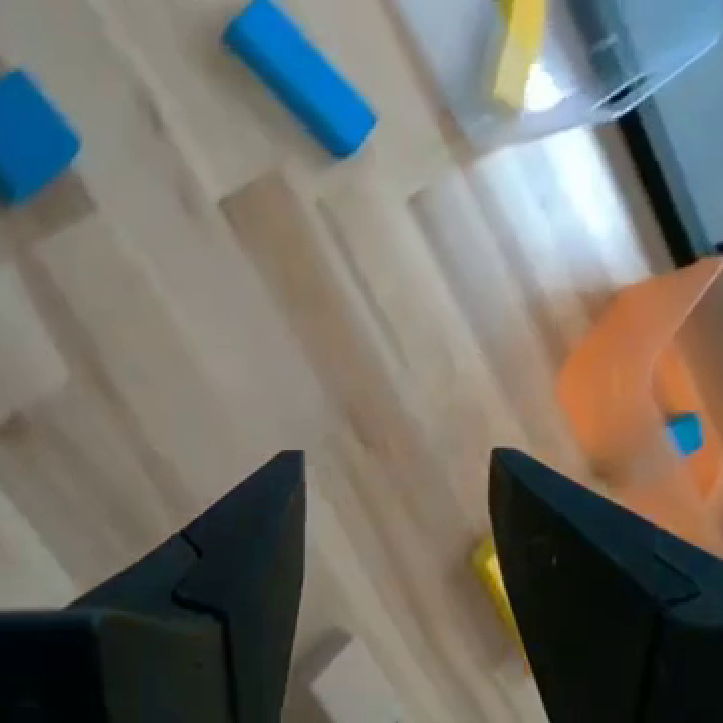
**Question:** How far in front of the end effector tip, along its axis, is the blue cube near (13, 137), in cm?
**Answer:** 13.4

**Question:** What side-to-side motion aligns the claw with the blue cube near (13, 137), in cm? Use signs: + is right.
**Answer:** -12.2

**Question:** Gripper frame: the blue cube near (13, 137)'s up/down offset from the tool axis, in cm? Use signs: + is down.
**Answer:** -5.0

